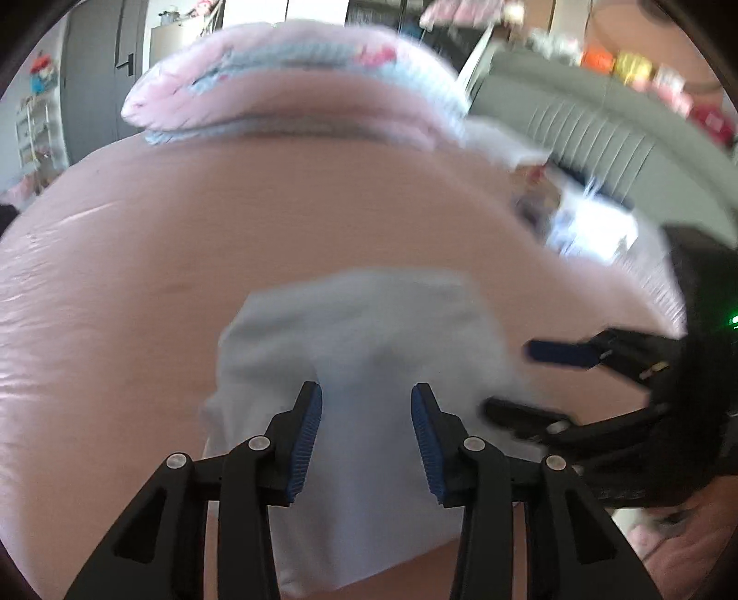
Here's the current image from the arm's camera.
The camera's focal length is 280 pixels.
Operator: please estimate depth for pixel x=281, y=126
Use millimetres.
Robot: ~578 millimetres.
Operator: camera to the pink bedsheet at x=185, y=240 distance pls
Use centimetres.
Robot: ~27.7 centimetres.
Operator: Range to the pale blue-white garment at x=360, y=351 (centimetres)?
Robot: ~18.0 centimetres.
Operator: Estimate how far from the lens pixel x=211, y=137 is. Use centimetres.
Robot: ~56.0 centimetres.
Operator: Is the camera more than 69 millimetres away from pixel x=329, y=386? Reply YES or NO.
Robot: YES.
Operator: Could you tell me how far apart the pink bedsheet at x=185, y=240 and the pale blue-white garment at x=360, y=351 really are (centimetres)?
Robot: ~25.6 centimetres.
